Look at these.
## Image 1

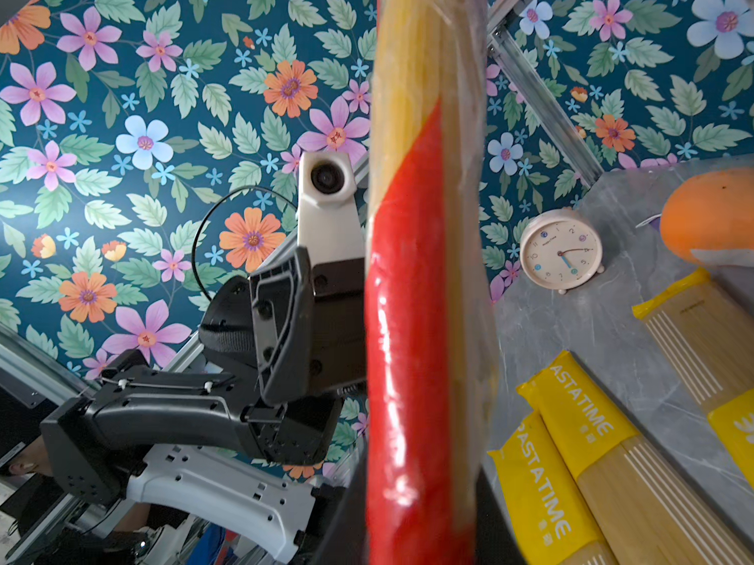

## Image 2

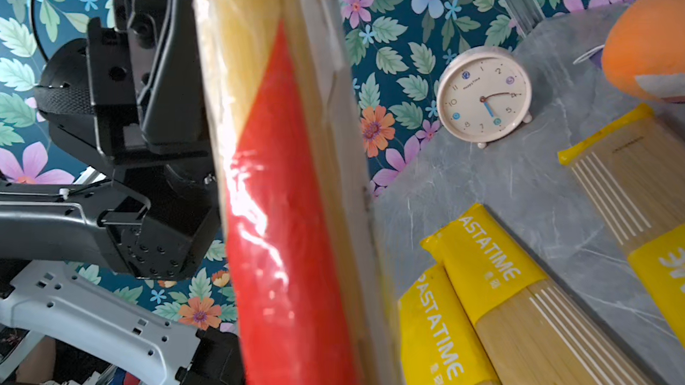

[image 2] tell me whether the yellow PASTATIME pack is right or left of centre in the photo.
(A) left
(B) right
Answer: B
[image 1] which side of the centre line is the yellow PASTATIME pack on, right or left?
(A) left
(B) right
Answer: B
